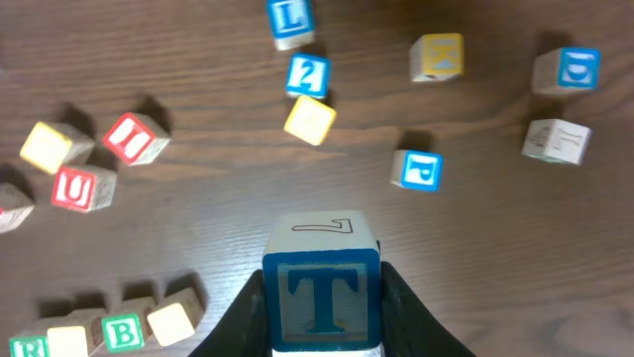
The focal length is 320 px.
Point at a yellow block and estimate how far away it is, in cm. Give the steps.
Position in the image: (47, 145)
Edges: (27, 137), (63, 158)
Size in pixels = √((63 - 27)² + (158 - 137)²) = 42 px
Physical size ≈ 3.1 cm
Distance = focal length · physical size / size in pixels = 320 · 3.1 / 42 = 23.6 cm
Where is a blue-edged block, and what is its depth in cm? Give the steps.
Position in the image: (322, 257)
Edges: (265, 282), (380, 280)
Size in pixels = √((380 - 265)² + (282 - 280)²) = 115 px
Physical size ≈ 2.9 cm
Distance = focal length · physical size / size in pixels = 320 · 2.9 / 115 = 8.1 cm
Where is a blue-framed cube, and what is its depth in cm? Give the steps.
Position in the image: (417, 167)
Edges: (414, 189), (419, 151)
Size in pixels = √((419 - 414)² + (189 - 151)²) = 38 px
Physical size ≈ 3.1 cm
Distance = focal length · physical size / size in pixels = 320 · 3.1 / 38 = 26.1 cm
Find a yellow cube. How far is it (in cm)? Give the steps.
Position in the image: (311, 118)
Edges: (292, 111), (328, 130)
Size in pixels = √((328 - 292)² + (130 - 111)²) = 41 px
Physical size ≈ 3.1 cm
Distance = focal length · physical size / size in pixels = 320 · 3.1 / 41 = 24.2 cm
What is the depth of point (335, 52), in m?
0.277
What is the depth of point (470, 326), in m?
0.302
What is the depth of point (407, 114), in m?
0.283
